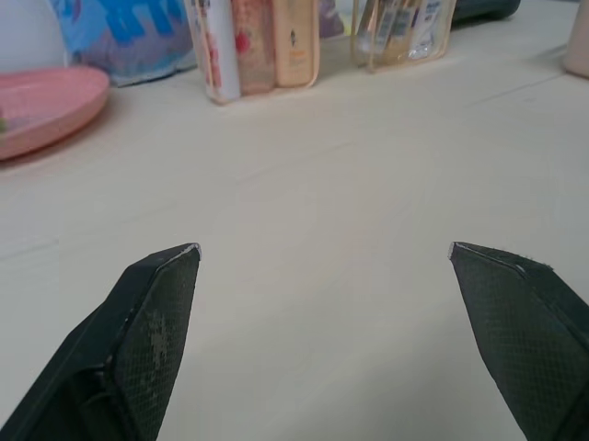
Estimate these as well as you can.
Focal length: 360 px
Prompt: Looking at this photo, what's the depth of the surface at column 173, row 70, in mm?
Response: About 445 millimeters

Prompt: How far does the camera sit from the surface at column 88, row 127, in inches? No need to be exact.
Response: About 15 inches

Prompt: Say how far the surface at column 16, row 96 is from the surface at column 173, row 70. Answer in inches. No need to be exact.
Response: About 7 inches

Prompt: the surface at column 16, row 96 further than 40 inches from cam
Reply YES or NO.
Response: NO

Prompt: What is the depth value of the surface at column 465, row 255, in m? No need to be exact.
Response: About 0.09 meters

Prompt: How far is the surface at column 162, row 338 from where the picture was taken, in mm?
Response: About 72 millimeters

